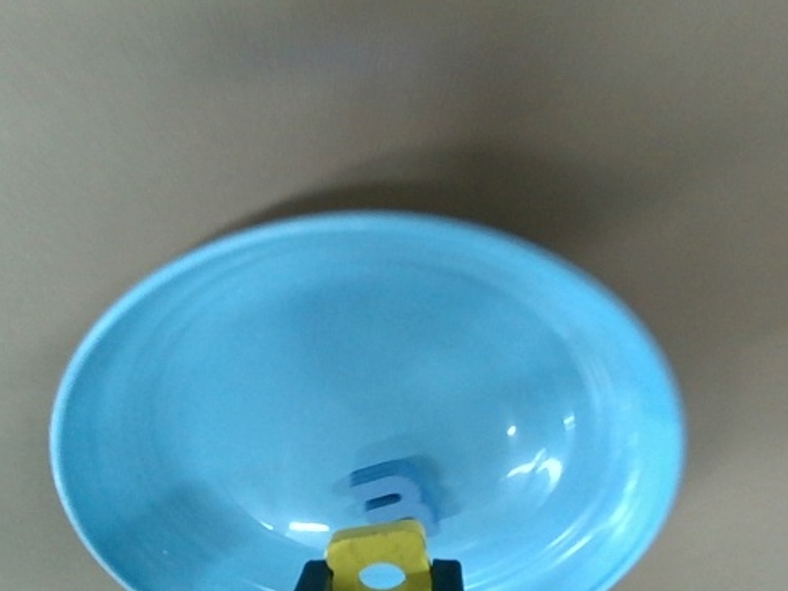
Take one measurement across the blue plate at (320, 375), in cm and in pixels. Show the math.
Physical size ~ 18.3 cm
Edge pixels: (52, 427), (681, 420)
Size in the image = sqrt((681 - 52)**2 + (427 - 420)**2) = 629 px
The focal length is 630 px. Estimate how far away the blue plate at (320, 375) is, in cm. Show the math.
Depth = focal length * physical size / size in the image = 630 * 18.3 / 629 = 18.3 cm
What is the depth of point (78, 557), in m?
0.241
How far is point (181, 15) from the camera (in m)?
0.141
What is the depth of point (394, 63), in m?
0.149
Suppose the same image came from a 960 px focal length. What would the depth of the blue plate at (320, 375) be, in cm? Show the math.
Depth = focal length * physical size / size in the image = 960 * 18.3 / 629 = 27.9 cm
